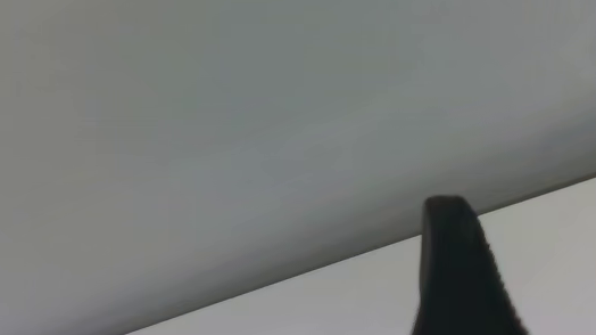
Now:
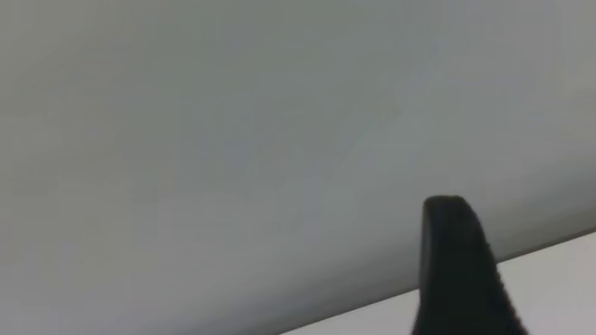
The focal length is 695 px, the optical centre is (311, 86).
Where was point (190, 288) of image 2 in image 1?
[188, 233]
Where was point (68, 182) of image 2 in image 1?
[52, 125]
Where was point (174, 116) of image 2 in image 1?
[160, 53]
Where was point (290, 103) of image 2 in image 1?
[285, 36]
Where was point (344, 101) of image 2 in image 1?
[343, 34]
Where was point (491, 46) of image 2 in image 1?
out of view
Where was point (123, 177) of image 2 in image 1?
[110, 118]
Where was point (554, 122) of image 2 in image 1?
[570, 53]
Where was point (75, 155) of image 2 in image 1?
[57, 95]
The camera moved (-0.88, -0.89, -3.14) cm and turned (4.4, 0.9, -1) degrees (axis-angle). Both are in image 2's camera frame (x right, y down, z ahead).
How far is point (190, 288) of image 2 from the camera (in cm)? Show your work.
In image 1: (188, 233)
Lens distortion: small
With the camera's turn undone = (188, 233) rotated by (-4.4, -0.9, 1) degrees = (171, 288)
Shift in x = 171 - 190 = -19 px
Pixels from centre = 171 - 311 = -140 px
Depth = (focal length × move right - pixels from centre × move ahead) / shift = (695 × (-0.88) - (-140) × (-3.14)) / (-19) = (-611.6 - 439.6) / (-19) = -1051.2 / (-19) = 55.3 cm
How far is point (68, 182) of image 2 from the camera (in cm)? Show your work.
In image 1: (52, 125)
Lens distortion: small
With the camera's turn undone = (52, 125) rotated by (-4.4, -0.9, 1) degrees = (36, 175)
Shift in x = 36 - 68 = -32 px
Pixels from centre = 36 - 311 = -275 px
Depth = (focal length × move right - pixels from centre × move ahead) / shift = (695 × (-0.88) - (-275) × (-3.14)) / (-32) = (-611.6 - 863.5) / (-32) = -1475.1 / (-32) = 46.1 cm
